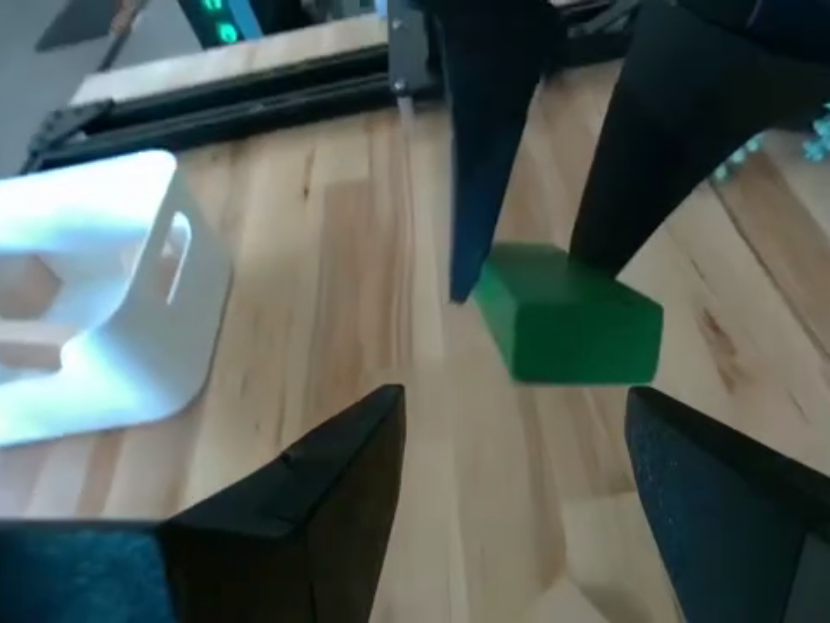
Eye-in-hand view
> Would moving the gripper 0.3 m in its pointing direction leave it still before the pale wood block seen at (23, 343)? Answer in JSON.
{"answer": false}
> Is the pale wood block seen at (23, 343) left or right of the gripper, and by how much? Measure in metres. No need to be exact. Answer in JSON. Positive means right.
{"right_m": -0.26}
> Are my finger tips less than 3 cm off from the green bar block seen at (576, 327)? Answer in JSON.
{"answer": true}
